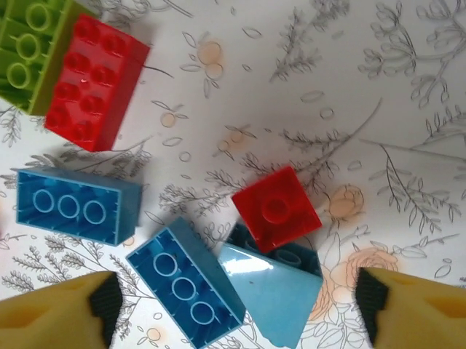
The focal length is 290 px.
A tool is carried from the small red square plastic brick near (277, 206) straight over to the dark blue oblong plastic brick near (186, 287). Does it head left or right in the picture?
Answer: Left
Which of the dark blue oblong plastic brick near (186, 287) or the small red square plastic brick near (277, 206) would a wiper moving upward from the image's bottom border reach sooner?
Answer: The dark blue oblong plastic brick
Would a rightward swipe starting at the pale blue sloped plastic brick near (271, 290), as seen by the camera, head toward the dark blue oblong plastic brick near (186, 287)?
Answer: No
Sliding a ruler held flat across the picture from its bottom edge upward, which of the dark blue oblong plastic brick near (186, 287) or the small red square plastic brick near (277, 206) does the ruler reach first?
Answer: The dark blue oblong plastic brick
